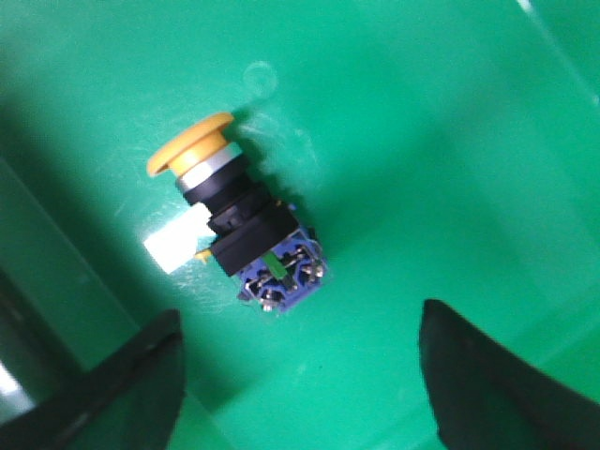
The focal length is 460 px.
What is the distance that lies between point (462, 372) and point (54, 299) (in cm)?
13.7

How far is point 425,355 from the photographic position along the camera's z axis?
110mm

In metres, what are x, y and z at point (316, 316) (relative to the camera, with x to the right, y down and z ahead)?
(0.009, 0.045, 0.205)

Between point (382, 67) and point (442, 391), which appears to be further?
point (382, 67)

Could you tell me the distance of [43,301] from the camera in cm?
15.6

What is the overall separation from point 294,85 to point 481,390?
0.147 metres

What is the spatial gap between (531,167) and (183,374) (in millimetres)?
170

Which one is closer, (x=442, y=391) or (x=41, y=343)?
(x=442, y=391)

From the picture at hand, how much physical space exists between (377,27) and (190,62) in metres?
0.080

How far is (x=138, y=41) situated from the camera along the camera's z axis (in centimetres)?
19.5

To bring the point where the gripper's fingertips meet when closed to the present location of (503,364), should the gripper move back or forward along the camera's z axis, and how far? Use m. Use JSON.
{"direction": "back", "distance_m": 0.033}

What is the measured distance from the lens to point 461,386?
0.295 feet

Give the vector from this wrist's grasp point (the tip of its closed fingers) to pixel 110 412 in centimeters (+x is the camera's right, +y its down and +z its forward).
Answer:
(-3.2, -0.1, -4.4)

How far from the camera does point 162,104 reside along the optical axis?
19.6 centimetres

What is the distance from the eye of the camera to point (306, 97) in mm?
197

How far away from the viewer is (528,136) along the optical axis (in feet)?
0.664

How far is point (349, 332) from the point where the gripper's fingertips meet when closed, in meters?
0.094

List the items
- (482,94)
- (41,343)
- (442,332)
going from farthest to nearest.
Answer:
(482,94)
(41,343)
(442,332)

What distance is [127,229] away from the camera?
200 mm

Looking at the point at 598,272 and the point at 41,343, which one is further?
the point at 598,272

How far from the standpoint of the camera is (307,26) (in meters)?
0.196

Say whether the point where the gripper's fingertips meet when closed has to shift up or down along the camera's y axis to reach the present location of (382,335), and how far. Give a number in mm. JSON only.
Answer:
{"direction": "down", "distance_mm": 22}

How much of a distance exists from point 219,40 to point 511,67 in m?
0.125

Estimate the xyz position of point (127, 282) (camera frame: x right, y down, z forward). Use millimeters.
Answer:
(-74, 30, 201)

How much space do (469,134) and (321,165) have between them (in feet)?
0.216

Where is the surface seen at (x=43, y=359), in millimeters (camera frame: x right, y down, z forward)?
(-78, 45, 143)

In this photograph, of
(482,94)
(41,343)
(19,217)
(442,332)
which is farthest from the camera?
(482,94)
